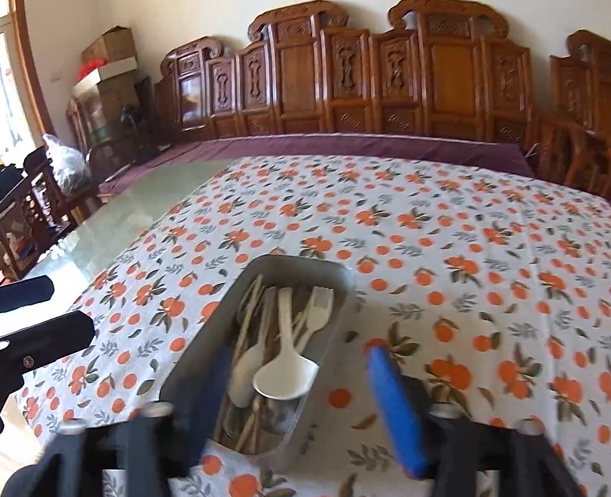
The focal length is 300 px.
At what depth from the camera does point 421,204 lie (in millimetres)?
492

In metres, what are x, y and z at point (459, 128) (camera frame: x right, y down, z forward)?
(0.637, -0.514, 1.079)

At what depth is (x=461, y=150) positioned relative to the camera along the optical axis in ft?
3.184

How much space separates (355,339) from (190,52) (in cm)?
186.3

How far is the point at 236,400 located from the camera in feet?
0.790

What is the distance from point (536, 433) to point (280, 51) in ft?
5.247

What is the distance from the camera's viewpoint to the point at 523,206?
1.491 feet

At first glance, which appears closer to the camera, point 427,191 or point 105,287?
point 105,287

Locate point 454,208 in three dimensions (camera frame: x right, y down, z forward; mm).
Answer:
(253, -73, 472)

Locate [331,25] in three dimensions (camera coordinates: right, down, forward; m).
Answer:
(0.119, -1.031, 1.114)

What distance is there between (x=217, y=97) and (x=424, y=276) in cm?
159.9

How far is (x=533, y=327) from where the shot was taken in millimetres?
261

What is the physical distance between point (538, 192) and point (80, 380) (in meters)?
0.862

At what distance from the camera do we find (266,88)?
138.2cm

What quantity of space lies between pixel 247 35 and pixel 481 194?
146.5 cm

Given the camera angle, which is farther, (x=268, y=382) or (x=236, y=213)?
(x=236, y=213)

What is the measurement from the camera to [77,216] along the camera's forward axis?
1.454m

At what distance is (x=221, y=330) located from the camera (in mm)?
296

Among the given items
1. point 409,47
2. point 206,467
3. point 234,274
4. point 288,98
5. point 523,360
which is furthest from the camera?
point 288,98

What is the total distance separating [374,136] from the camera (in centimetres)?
117.9

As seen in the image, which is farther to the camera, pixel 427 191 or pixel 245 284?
pixel 427 191

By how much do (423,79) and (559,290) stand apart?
109.8 centimetres

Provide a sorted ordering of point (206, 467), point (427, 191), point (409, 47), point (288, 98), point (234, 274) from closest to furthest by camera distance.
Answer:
1. point (206, 467)
2. point (234, 274)
3. point (427, 191)
4. point (409, 47)
5. point (288, 98)
